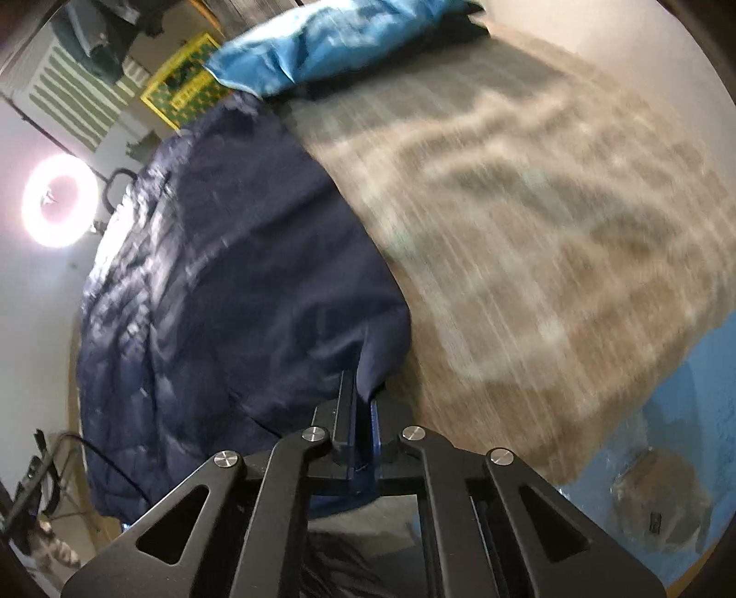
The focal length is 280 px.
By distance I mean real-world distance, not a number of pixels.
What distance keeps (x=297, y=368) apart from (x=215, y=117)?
0.362 meters

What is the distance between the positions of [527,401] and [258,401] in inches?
5.38

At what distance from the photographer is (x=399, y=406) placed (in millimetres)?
95

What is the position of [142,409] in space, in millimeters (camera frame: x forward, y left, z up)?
(180, 196, -93)

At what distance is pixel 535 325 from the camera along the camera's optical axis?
110mm

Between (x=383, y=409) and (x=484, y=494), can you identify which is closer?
(x=484, y=494)

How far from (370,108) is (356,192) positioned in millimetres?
110

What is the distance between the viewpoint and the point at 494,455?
0.065 metres

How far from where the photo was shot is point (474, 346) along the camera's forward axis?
0.386 feet

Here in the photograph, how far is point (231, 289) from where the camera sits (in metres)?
0.175

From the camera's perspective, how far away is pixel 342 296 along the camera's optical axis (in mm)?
144

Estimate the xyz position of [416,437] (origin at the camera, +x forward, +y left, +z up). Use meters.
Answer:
(0.076, -0.016, -0.040)

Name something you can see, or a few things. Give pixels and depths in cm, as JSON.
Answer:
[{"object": "navy jacket", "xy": [230, 276], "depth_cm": 17.9}, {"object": "bare blanket", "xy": [529, 207], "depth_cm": 12.8}]

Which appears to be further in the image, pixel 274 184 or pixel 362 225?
pixel 274 184

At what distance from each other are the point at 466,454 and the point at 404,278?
9.2cm

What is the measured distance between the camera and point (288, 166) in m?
0.211

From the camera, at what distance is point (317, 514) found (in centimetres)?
11.1

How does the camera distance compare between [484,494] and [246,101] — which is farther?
[246,101]
